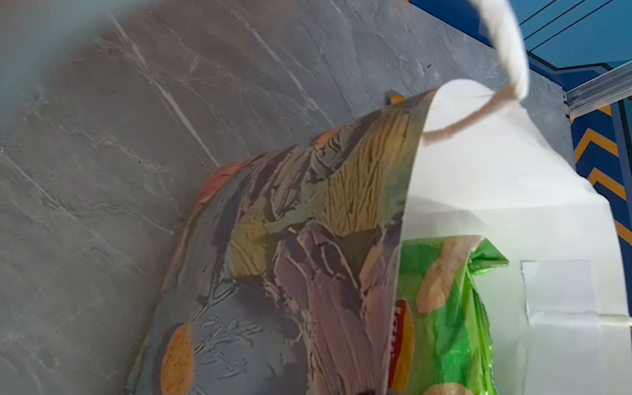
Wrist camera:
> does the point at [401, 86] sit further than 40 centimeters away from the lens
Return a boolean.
True
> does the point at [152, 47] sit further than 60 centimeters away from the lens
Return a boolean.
False
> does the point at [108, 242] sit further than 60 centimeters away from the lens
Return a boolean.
False
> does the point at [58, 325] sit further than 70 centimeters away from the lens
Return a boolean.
False
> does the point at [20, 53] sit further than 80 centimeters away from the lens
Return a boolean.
False
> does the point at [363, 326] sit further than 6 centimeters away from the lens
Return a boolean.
True
